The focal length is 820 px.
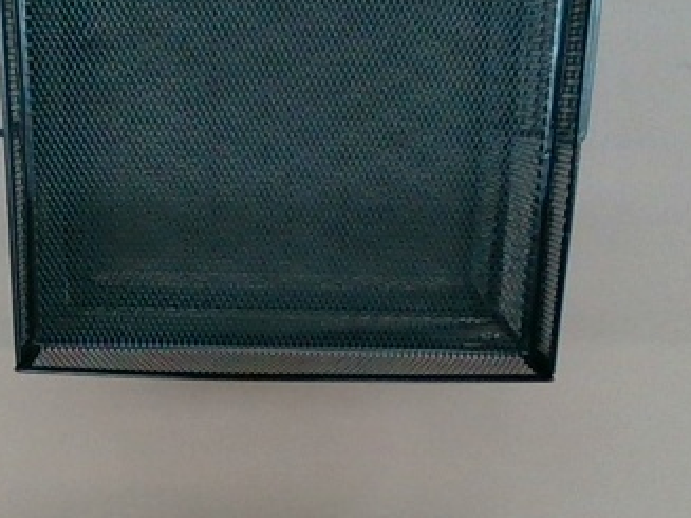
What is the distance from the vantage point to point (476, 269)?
513 millimetres

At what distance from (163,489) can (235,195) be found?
0.206m

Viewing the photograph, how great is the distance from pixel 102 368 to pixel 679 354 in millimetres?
383

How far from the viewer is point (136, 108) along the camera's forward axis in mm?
482

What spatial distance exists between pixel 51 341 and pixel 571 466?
14.36 inches

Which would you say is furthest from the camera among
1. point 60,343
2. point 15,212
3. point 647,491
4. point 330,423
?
point 647,491

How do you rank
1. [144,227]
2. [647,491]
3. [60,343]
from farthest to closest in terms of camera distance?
[647,491], [144,227], [60,343]

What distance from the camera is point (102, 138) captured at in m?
0.481

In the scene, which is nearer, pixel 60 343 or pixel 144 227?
pixel 60 343

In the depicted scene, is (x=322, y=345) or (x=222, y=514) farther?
(x=222, y=514)

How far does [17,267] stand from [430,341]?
19.8cm

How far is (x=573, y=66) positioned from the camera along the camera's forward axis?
14.49 inches

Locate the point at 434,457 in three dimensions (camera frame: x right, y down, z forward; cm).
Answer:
(5.8, 13.3, 55.7)

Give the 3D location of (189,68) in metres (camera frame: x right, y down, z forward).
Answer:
(-0.094, -0.113, 0.481)

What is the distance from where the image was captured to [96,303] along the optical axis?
505 mm

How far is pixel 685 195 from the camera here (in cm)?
53.8

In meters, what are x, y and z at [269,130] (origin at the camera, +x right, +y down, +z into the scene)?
(-0.047, -0.078, 0.494)

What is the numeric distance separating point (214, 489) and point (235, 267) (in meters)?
0.155

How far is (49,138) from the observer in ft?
1.215

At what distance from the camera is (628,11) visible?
1.674ft

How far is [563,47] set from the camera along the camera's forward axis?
378 millimetres

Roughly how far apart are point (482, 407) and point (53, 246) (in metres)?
0.306

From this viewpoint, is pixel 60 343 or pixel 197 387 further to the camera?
pixel 197 387
